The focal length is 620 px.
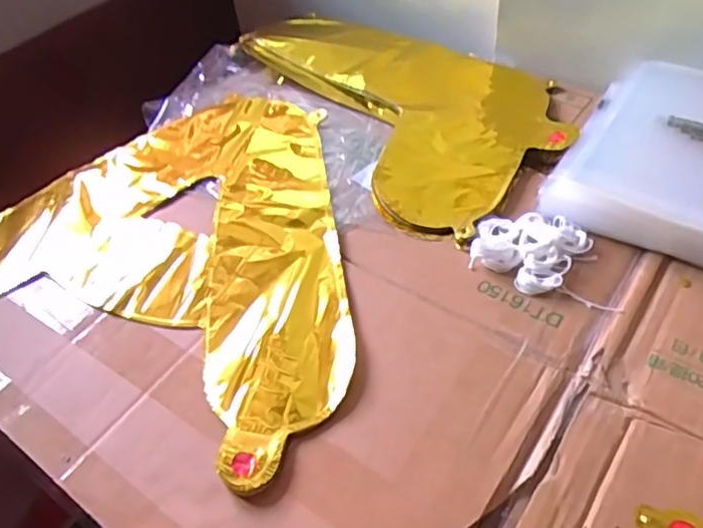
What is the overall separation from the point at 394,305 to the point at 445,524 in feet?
0.528

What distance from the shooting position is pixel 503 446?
38.8cm

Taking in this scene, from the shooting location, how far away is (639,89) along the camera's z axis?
59.2 centimetres

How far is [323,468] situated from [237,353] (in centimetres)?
10.5

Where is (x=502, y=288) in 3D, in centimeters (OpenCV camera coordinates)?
(11.4, 1.8, 47.3)

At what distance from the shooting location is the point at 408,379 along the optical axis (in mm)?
422

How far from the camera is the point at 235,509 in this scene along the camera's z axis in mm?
373

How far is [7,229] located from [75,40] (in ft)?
1.397

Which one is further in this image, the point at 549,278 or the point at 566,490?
the point at 549,278

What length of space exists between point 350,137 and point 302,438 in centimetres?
32.5

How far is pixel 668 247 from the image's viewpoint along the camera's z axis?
1.550ft

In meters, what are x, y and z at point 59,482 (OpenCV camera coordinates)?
(-0.188, 0.140, 0.395)

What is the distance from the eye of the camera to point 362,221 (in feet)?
1.754

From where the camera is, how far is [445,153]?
0.582 metres

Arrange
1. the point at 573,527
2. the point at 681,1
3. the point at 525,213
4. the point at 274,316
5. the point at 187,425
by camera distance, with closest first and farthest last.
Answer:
the point at 573,527 < the point at 187,425 < the point at 274,316 < the point at 525,213 < the point at 681,1

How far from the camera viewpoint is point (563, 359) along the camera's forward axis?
426mm

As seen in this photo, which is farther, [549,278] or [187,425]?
[549,278]

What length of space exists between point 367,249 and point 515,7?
1.091 feet

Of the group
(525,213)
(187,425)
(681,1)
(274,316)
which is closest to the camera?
(187,425)

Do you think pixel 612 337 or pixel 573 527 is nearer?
pixel 573 527

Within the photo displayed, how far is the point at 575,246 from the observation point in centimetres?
48.7

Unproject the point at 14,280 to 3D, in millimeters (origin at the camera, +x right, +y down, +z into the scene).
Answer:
(-289, 14, 524)

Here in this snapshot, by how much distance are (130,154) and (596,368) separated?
1.565 ft
